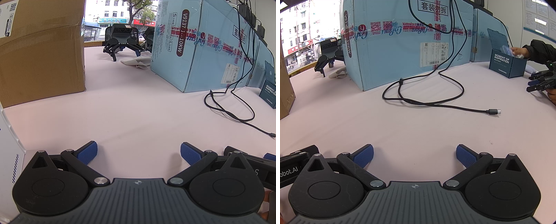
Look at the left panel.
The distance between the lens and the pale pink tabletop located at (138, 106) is 23 cm.
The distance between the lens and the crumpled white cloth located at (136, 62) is 43 cm.
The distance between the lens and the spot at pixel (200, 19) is 20 cm.
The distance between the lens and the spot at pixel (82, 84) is 25 cm.
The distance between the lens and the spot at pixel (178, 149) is 16 cm.
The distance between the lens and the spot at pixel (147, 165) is 14 cm.
